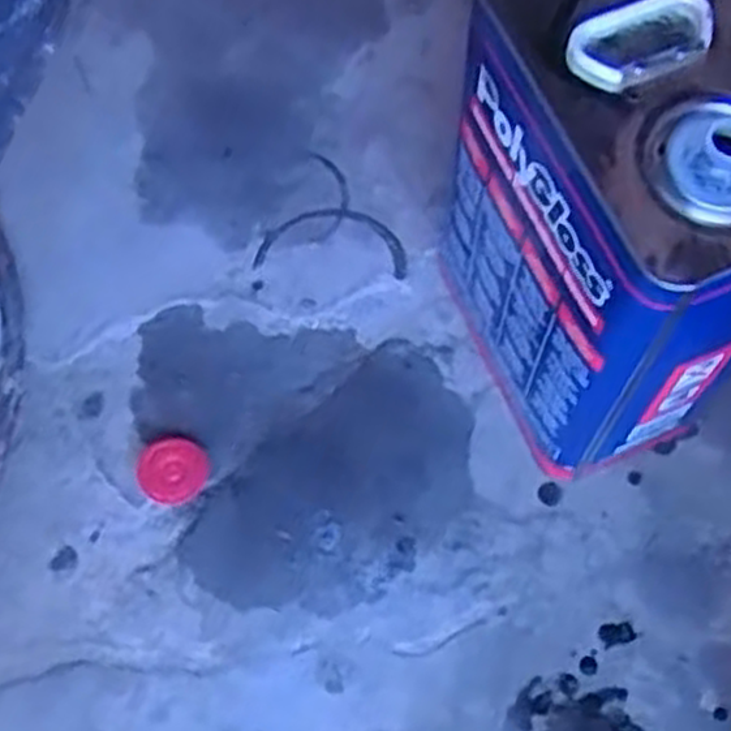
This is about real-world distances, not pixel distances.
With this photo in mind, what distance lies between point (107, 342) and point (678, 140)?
0.375 meters

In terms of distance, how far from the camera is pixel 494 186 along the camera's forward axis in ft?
1.509

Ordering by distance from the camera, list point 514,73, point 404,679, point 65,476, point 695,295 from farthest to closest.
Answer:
point 65,476, point 404,679, point 514,73, point 695,295

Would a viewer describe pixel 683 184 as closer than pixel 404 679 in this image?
Yes

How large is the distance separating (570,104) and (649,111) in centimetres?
3.1

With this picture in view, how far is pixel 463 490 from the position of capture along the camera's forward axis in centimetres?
56.9

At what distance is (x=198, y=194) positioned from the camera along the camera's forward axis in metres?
0.657

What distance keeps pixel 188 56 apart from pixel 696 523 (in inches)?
17.86

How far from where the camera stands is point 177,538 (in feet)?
1.850

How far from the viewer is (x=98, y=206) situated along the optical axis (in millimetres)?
645

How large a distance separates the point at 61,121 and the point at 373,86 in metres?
0.205

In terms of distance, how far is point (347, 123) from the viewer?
67.0 cm

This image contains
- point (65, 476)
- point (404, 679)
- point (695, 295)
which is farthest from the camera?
point (65, 476)

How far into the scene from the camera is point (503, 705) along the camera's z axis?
1.736 ft

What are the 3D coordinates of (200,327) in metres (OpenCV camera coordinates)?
(-0.100, -0.023, 0.618)

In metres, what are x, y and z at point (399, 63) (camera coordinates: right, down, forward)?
(0.024, -0.207, 0.688)

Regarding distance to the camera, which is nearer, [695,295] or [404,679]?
[695,295]

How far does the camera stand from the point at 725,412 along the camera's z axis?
1.969 feet

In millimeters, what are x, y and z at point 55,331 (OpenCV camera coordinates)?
(-185, -20, 614)

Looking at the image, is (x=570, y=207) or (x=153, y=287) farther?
(x=153, y=287)

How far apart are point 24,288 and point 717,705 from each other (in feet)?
1.524

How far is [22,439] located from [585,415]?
32.6 centimetres

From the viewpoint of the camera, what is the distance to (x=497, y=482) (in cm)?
57.7
